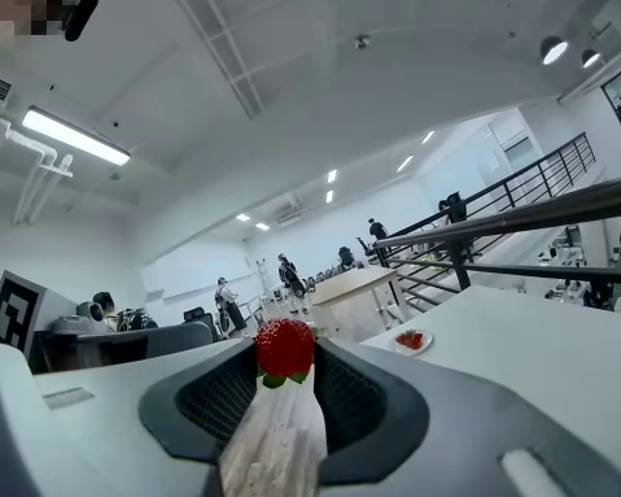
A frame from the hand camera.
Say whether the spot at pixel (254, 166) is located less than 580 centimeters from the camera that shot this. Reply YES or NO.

YES.

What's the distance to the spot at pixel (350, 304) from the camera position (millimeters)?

Somewhere near 3802 millimeters.

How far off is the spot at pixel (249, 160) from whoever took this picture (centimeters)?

Depth: 254.3 centimeters.

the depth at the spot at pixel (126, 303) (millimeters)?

Around 2138 millimeters.

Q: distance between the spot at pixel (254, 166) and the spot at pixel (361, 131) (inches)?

The distance is about 62.8 inches.

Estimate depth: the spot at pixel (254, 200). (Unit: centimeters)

The depth is 257.1 centimeters.

